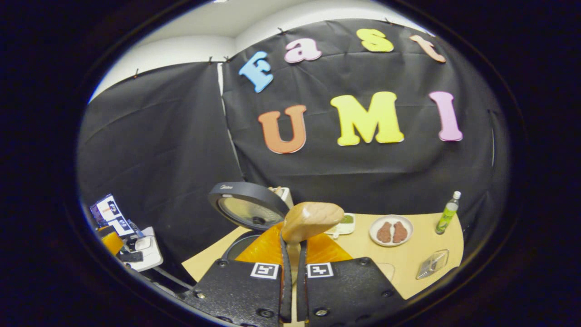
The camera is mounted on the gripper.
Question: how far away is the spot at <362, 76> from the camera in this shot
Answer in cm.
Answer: 56 cm

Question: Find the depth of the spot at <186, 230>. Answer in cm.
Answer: 95 cm

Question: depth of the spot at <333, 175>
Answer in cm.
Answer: 81 cm

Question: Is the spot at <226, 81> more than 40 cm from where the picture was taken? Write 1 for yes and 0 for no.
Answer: 1

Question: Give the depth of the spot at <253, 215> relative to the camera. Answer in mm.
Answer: 387 mm

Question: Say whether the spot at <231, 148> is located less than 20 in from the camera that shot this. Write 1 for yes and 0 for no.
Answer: 0

